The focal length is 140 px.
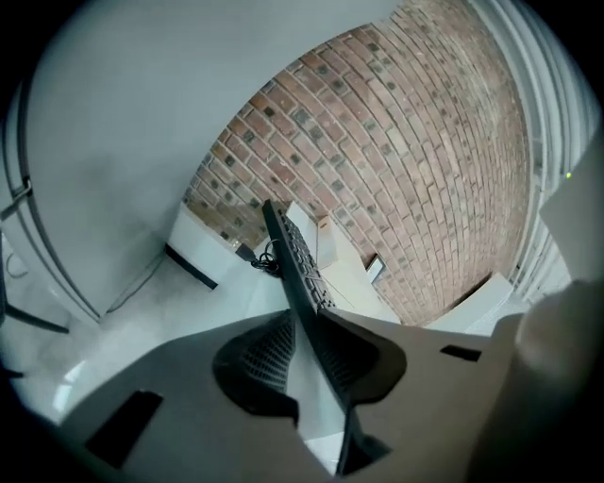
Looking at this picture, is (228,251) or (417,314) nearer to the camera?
(228,251)

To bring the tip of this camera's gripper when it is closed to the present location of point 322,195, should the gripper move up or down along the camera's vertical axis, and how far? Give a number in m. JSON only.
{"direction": "up", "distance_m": 0.228}

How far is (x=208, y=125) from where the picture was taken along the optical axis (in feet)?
0.947

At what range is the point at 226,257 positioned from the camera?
67.4 centimetres

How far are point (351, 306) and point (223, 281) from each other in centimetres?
67.3

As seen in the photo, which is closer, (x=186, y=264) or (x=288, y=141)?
(x=288, y=141)

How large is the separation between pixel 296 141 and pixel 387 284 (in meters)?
0.920

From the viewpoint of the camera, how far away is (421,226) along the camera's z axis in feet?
1.965

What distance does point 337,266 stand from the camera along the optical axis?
1.034ft

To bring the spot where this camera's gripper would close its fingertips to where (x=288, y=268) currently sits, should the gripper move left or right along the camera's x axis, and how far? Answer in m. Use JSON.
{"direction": "left", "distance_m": 0.024}

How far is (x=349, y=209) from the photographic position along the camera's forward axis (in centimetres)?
57.6

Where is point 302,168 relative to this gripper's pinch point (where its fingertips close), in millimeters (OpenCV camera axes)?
(-9, -319, 388)

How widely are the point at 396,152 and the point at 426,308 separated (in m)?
1.355

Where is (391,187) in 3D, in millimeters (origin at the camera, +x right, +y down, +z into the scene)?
(366, -217, 516)

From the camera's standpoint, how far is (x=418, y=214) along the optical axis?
0.568 m

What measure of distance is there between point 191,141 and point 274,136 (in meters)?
0.275

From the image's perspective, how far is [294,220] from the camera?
0.440 m

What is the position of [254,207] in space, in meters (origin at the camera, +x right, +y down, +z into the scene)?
(-0.205, -0.138, 0.580)

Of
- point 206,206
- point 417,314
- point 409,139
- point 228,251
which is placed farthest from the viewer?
point 417,314

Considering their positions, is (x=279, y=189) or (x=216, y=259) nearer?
(x=279, y=189)

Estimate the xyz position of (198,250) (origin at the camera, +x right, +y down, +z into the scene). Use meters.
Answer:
(-0.547, 0.058, 0.653)

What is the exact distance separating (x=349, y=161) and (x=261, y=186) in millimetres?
350

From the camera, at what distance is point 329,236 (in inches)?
16.73

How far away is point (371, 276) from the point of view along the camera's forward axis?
682 mm

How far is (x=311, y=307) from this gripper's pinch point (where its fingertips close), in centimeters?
3.3

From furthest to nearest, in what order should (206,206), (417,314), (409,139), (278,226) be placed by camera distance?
(417,314) > (206,206) > (409,139) > (278,226)

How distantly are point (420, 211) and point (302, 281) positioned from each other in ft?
2.355
